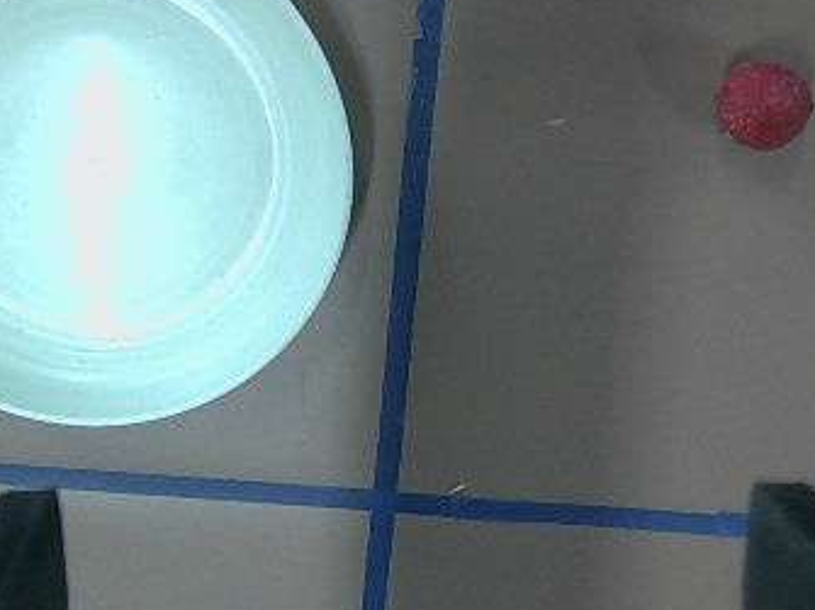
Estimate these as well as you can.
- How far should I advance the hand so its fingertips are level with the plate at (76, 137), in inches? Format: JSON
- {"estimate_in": 11}
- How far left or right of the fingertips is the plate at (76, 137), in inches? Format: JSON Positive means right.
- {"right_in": -4}
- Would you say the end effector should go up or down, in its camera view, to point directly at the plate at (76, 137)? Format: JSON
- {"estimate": "up"}
